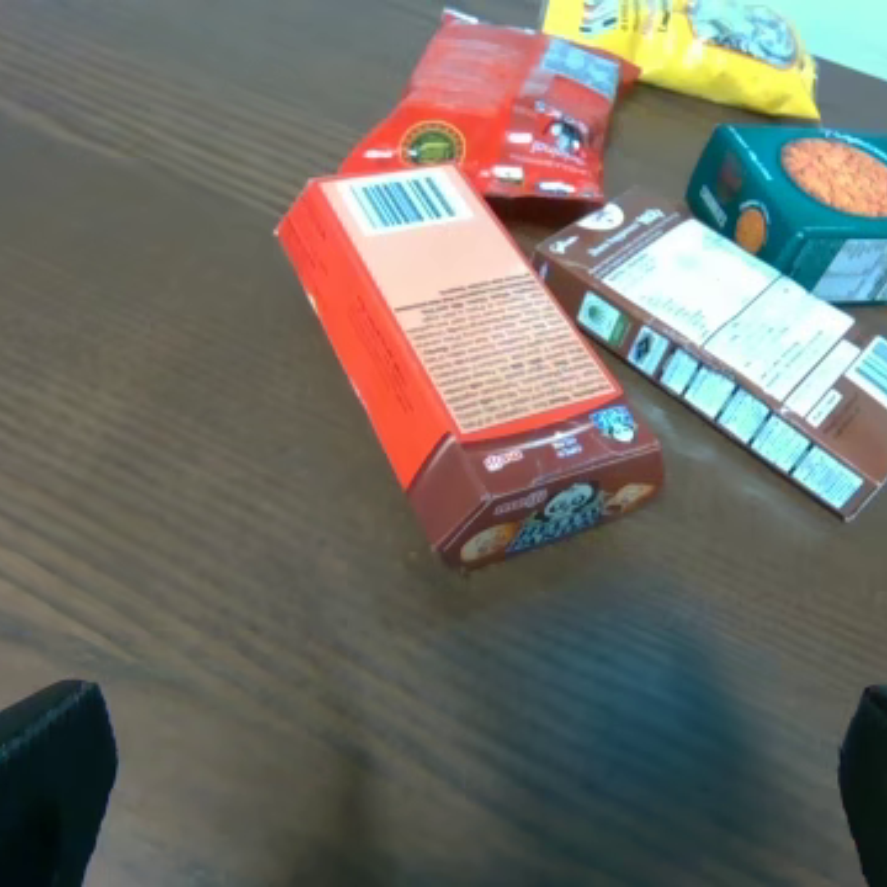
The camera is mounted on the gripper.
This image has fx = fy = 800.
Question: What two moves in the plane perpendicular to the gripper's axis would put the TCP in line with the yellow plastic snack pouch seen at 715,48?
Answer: Right 13.2 cm and up 7.6 cm.

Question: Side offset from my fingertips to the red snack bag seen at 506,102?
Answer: Right 1.5 cm.

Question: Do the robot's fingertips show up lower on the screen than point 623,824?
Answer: No.

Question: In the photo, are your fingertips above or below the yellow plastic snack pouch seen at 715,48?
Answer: Below.

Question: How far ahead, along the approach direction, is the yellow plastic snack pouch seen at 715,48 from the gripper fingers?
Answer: 41.3 cm.

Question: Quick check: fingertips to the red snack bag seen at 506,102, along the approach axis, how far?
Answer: 31.6 cm.

